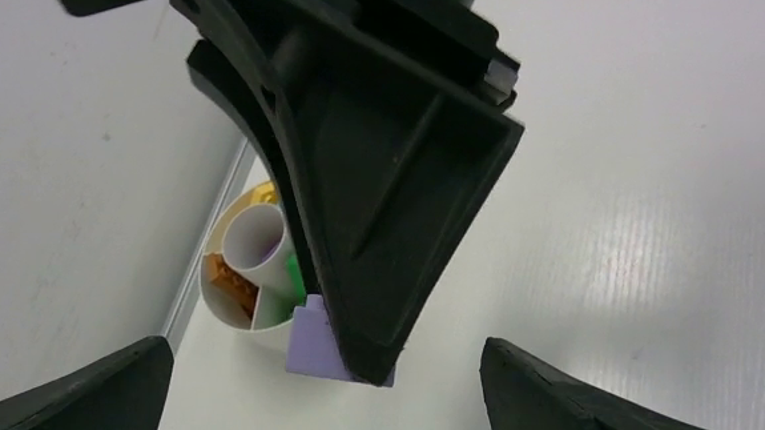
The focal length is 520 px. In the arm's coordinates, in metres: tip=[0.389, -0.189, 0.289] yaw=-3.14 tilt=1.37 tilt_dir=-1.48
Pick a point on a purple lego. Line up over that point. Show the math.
Purple lego: at (314, 352)
Going straight down, the gripper lands at: (322, 350)
Gap right in the image ≈ -0.003 m
Gap up in the image ≈ 0.000 m
Image right, in the arm's axes = (cos(yaw), sin(yaw)) = (cos(-3.14), sin(-3.14)) = (-1.000, -0.002)
Image up, in the arm's axes = (-sin(yaw), cos(yaw)) = (0.002, -1.000)
Move = gap right × image right + gap up × image up = -0.003 × (-1.000, -0.002) + 0.000 × (0.002, -1.000) = (0.003, 0.000) m
Target = tip + move = (0.389, -0.189) + (0.003, 0.000) = (0.392, -0.189) m
Length of the move = √(0.003² + 0.000²) = 0.003 m
Lined up before moving (within 0.02 m)? 0.003 < 0.02, so yes
